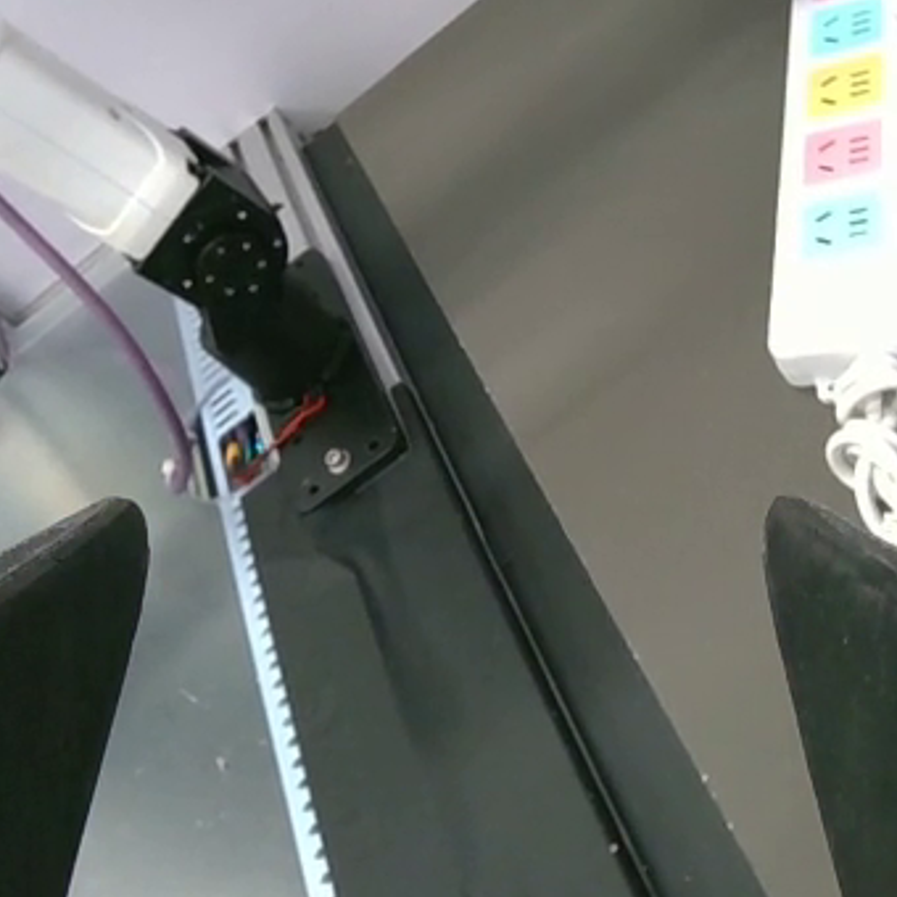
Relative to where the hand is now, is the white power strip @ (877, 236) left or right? Should be right.
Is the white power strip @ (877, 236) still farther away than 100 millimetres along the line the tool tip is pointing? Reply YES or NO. YES
